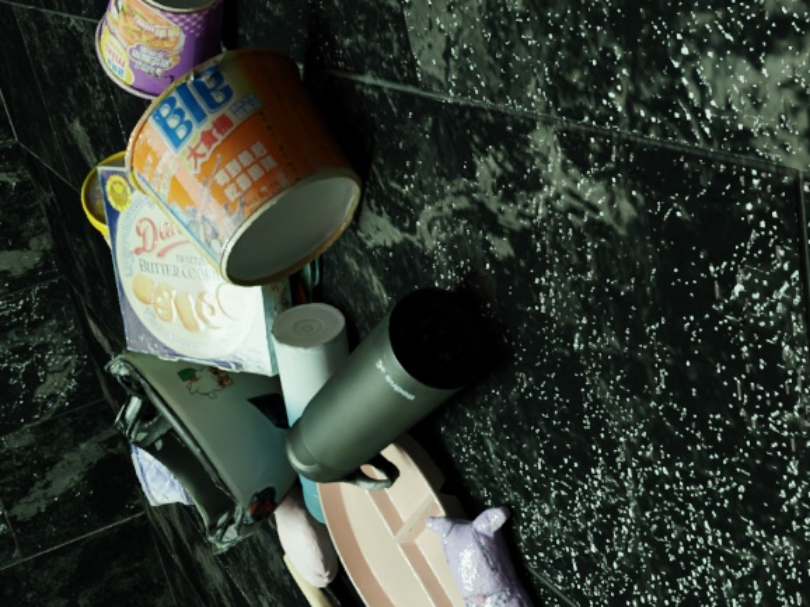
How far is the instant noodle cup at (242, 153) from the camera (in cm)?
92.7
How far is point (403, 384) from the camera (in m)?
0.869
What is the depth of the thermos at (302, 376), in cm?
114.0
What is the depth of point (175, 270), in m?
1.123
